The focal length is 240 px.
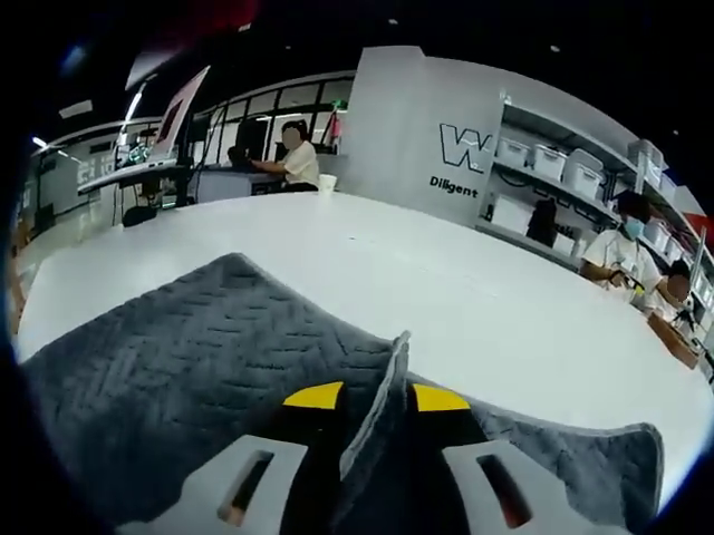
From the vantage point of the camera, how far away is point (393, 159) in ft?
7.727

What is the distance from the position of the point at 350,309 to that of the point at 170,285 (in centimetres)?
18.1

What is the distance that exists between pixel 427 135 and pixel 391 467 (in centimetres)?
272.5

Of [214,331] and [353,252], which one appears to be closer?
[214,331]

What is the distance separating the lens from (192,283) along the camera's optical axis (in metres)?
0.174

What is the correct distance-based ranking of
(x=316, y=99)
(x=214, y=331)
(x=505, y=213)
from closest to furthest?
(x=214, y=331) → (x=505, y=213) → (x=316, y=99)

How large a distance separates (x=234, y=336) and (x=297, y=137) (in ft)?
7.021

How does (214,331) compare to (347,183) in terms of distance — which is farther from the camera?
(347,183)

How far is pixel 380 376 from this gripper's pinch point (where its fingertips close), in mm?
14

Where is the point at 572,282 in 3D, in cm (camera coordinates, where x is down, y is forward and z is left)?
(1.4, 52.6, -62.0)

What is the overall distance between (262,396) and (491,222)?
84.54 inches

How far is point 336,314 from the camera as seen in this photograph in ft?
0.657

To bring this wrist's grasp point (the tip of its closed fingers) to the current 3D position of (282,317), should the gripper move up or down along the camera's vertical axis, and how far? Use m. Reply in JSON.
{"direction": "up", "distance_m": 0.026}

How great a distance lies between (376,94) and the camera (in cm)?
206.8

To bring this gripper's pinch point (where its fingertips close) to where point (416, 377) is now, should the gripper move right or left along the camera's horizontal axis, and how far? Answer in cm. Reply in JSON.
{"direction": "right", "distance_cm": 2.0}

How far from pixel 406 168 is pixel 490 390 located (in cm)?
259.9

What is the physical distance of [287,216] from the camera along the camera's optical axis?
1.559ft

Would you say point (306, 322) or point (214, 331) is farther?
point (306, 322)

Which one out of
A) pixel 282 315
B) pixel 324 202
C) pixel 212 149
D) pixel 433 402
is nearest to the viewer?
pixel 433 402

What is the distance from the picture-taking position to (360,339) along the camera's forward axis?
168 millimetres

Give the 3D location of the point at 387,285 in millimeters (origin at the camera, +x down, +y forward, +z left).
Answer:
(9, 271, -19)

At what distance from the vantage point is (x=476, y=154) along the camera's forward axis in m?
2.063

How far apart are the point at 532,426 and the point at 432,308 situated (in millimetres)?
159

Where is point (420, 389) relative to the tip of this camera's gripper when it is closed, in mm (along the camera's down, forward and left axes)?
(-4, -30, -11)

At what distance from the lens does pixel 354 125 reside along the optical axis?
2.300 m

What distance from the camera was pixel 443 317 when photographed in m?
0.231

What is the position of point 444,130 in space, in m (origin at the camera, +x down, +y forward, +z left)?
(-1.589, 2.091, -0.793)
